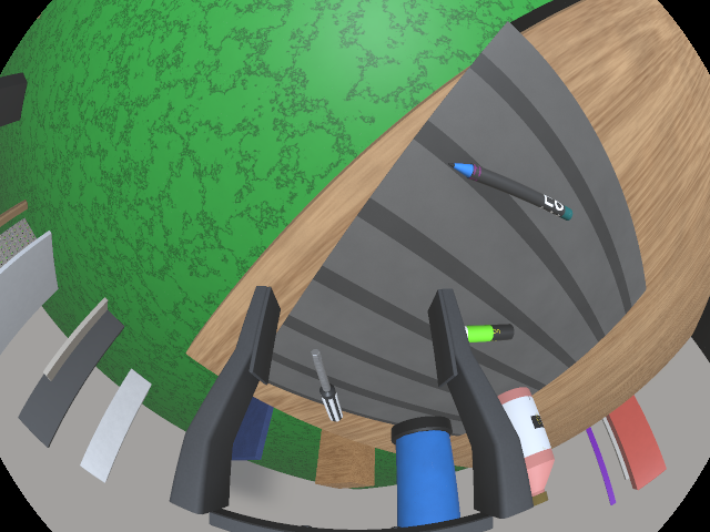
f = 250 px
Q1. right shift needed to reach the bottle? Write 1 for yes and 0 for no.
A1. 1

Q2. Is the separation between the battery and the tool tip below 0.19 metres? Write 1 for yes and 0 for no.
A2. 1

Q3. how far in front of the tool tip is the pen, along the approach
Report lengths in metres. Digits only.
A3. 0.06

Q4. Where does the pen sit laterally compared with the fingertips (metres)? Digits only. Positive means right.
A4. 0.09

Q5. In this image, how far are the gripper's fingertips from the screwdriver (metres)? Digits only.
A5. 0.16

